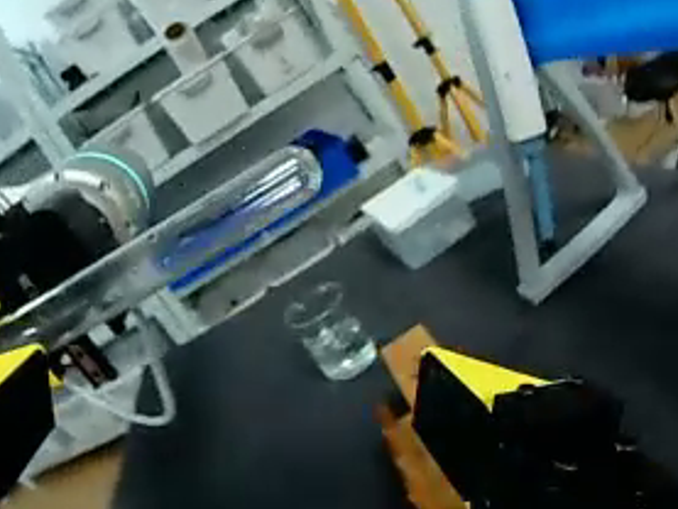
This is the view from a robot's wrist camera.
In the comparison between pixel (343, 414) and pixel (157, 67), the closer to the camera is pixel (343, 414).
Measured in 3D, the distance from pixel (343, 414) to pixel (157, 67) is 7 ft.
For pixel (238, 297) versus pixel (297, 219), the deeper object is pixel (238, 297).
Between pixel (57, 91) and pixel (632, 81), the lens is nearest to pixel (632, 81).
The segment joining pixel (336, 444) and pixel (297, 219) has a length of 5 ft.
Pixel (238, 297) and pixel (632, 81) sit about 6 ft from each other.
